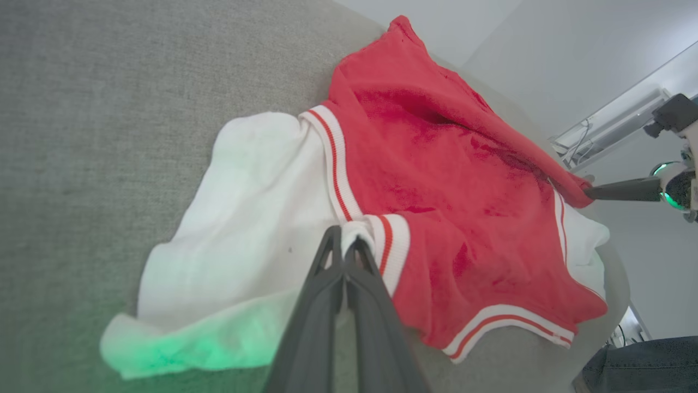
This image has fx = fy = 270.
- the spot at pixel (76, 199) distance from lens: 9.4 centimetres.
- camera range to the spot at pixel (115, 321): 8.6 centimetres.
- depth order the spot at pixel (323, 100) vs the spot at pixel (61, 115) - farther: The spot at pixel (323, 100).
